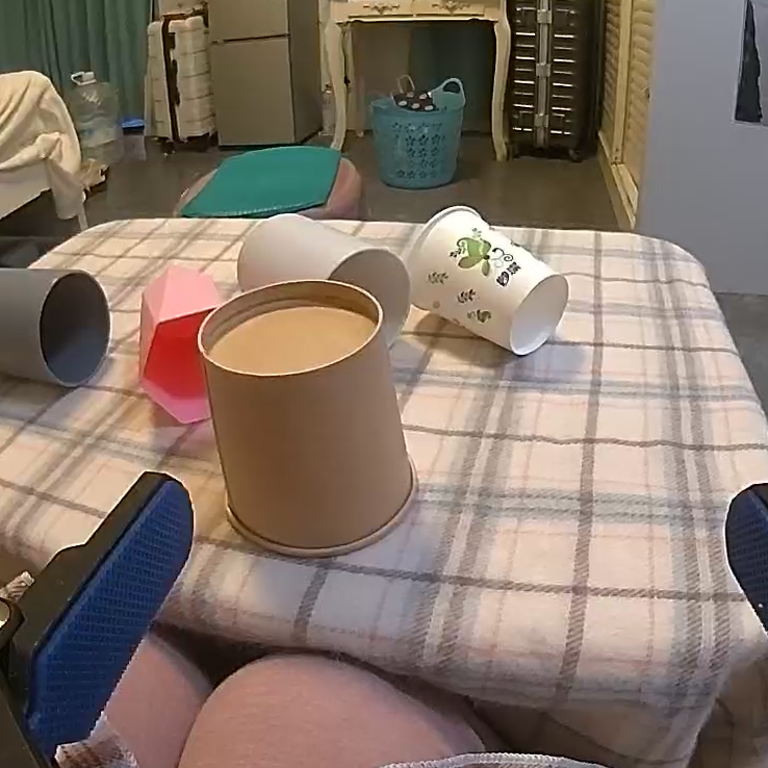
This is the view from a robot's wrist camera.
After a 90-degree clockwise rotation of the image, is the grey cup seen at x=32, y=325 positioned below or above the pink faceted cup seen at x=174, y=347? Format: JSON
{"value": "above"}
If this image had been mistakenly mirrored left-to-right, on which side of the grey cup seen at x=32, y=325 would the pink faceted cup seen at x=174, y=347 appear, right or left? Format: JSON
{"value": "left"}
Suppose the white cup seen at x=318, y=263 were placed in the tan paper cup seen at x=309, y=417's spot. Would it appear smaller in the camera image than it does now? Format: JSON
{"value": "no"}
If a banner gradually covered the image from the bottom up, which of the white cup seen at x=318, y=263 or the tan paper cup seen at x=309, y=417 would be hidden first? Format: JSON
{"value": "the tan paper cup"}
